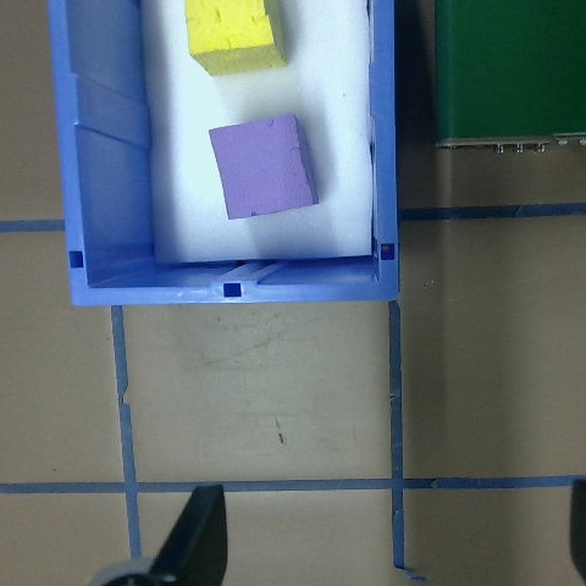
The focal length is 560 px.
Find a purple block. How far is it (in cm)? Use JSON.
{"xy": [264, 164], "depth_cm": 38.0}
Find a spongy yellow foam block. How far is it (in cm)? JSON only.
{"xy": [233, 33], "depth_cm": 36.7}
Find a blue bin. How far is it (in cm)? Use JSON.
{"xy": [104, 119], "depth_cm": 36.7}
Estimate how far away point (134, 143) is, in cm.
40.7
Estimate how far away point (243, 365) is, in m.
0.49
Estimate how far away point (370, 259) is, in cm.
44.4
